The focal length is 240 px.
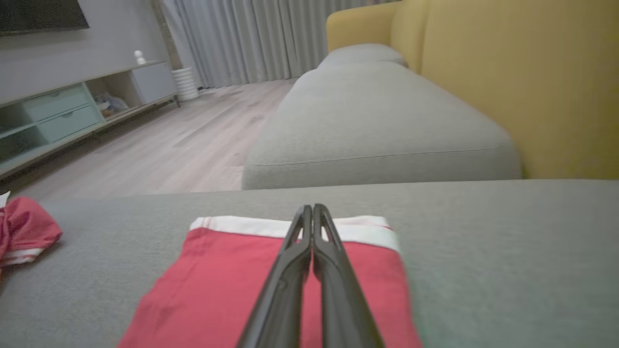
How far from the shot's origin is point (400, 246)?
197 millimetres

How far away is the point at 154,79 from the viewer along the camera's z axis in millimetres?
2329

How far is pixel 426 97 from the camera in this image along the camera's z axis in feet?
1.962

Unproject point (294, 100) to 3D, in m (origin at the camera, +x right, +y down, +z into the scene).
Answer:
(-0.049, -0.297, 0.754)

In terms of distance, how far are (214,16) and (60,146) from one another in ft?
8.280

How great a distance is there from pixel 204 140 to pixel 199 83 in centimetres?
247.3

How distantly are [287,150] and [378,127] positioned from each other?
18.9 cm

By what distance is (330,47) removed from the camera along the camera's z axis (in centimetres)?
241.1

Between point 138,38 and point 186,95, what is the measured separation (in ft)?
2.354

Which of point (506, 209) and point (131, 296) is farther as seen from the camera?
point (506, 209)

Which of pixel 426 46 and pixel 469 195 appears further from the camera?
pixel 426 46

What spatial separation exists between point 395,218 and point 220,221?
160mm

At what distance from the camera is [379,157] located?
1.431 ft

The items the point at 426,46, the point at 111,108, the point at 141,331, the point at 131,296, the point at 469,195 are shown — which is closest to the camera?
the point at 141,331

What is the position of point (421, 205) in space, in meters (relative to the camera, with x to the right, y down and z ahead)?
(0.117, 0.012, 0.247)

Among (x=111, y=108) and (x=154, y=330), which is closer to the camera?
(x=154, y=330)

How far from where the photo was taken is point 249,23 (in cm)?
304.4

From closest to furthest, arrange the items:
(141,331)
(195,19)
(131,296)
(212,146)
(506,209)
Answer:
(141,331), (131,296), (506,209), (212,146), (195,19)

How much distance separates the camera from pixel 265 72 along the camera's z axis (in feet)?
11.039

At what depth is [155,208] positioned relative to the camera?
0.315 metres

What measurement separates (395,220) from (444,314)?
0.096m

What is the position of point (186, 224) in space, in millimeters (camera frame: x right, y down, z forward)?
(-138, 35, 265)

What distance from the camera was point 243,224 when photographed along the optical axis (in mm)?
187
